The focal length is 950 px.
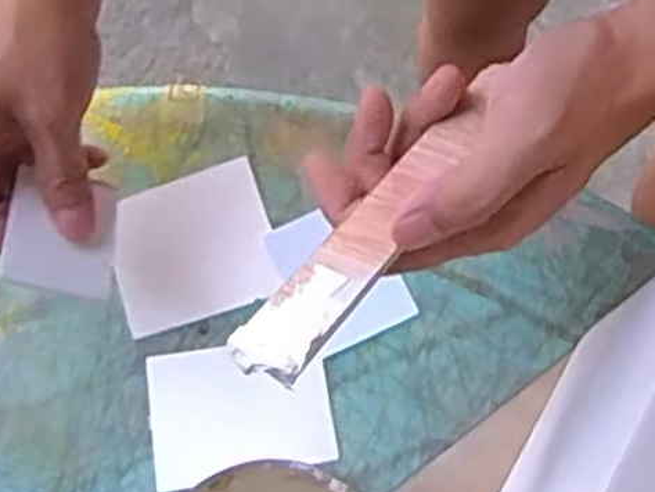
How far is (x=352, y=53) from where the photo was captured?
127.5 centimetres

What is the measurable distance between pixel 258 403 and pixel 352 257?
18.8cm

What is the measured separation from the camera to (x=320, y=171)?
355 mm

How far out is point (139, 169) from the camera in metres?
0.513

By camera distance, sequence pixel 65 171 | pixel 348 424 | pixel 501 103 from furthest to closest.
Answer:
pixel 348 424 > pixel 65 171 > pixel 501 103

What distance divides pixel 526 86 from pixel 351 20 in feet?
3.323

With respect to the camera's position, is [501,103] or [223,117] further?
[223,117]

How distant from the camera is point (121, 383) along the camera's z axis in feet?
1.609

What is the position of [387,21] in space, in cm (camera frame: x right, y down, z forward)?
(8.0, -30.1, 128.0)

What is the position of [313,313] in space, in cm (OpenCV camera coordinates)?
(-0.4, 2.2, 30.7)

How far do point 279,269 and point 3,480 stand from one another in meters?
0.172

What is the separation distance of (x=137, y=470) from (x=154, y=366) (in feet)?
0.171

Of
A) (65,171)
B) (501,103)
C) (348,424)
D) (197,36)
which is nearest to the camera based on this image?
(501,103)

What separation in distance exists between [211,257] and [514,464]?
0.188 m

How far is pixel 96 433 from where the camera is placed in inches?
19.07

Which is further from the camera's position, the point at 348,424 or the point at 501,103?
the point at 348,424

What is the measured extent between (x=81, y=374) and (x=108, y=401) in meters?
0.020

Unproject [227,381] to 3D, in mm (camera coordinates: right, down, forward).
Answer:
(-51, 70, 491)

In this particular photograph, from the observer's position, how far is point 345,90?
1.268 metres

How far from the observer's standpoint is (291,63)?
4.208 ft

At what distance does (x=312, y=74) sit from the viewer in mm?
1274

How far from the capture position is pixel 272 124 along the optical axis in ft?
1.712

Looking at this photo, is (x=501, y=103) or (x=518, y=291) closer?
(x=501, y=103)
